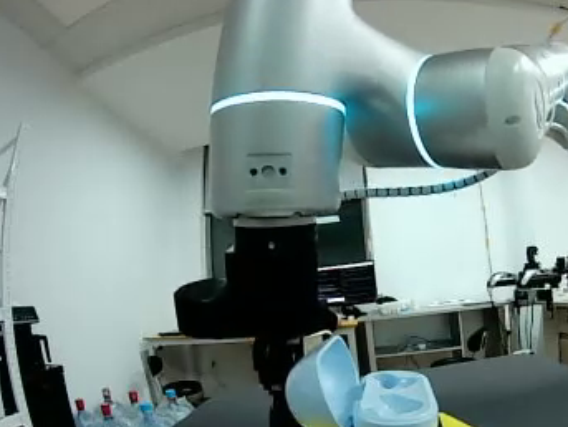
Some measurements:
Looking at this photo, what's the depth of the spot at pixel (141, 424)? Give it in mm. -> 1396 mm.
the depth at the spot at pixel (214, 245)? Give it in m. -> 3.344 m.
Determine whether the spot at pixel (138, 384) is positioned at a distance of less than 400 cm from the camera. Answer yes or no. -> Yes.
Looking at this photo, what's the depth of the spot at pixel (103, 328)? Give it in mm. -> 2101 mm.
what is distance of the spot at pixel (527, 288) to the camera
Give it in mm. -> 1683 mm.
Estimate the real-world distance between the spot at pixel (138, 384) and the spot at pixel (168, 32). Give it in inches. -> 92.6 in.
